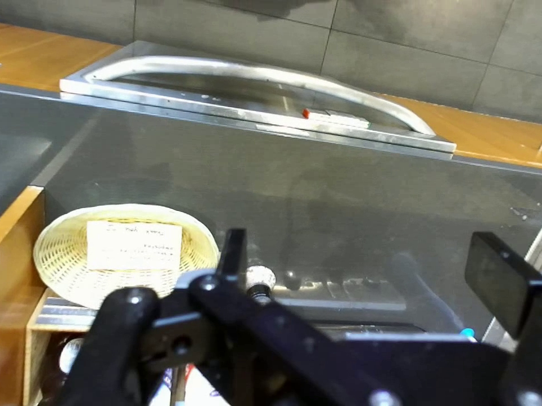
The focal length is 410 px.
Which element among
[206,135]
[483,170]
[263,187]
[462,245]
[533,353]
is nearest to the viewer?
[533,353]

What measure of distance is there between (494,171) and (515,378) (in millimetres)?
664

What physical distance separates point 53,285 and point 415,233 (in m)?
0.544

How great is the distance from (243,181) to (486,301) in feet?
1.516

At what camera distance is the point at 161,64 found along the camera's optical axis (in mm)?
597

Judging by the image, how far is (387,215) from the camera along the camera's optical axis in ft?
2.132

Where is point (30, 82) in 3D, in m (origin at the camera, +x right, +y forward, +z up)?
(-0.363, 0.636, 0.183)

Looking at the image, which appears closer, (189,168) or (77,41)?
(189,168)

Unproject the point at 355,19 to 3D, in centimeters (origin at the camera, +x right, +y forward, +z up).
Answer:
(28.2, 136.6, 61.0)

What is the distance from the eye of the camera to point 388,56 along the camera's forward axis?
1438mm

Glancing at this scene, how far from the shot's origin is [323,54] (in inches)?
54.87

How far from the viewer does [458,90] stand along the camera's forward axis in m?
1.532

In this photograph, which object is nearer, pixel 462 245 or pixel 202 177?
pixel 202 177

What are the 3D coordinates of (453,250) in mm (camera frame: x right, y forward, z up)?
(315, 708, -83)

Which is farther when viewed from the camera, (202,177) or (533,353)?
(202,177)

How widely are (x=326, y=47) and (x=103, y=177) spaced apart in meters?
1.041

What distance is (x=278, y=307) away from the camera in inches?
3.82

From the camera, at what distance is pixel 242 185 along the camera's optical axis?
59.0cm

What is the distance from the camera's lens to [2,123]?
516 mm

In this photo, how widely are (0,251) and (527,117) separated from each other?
180.0 cm

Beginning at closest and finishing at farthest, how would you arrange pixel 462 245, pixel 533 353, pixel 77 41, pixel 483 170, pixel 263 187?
pixel 533 353 < pixel 263 187 < pixel 483 170 < pixel 462 245 < pixel 77 41

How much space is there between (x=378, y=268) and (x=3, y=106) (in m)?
0.583

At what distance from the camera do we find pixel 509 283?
13.1cm
